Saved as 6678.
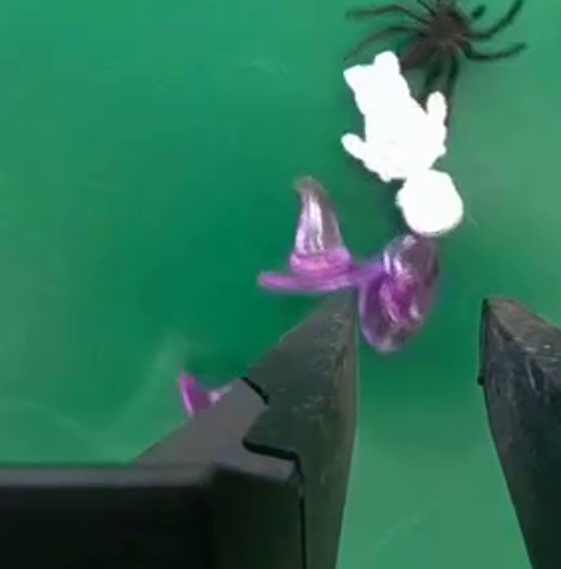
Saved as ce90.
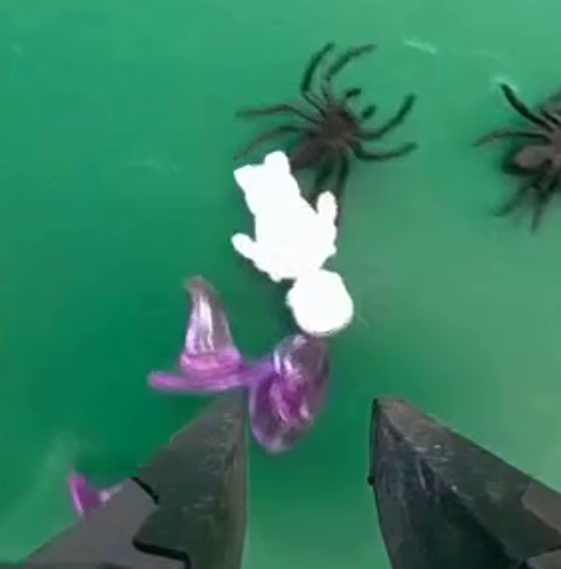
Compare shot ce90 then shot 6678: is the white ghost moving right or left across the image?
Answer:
right
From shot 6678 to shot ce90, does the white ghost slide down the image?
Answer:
yes
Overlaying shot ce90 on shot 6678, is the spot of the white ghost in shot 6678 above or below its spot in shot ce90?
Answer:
above
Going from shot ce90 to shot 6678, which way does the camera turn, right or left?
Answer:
left
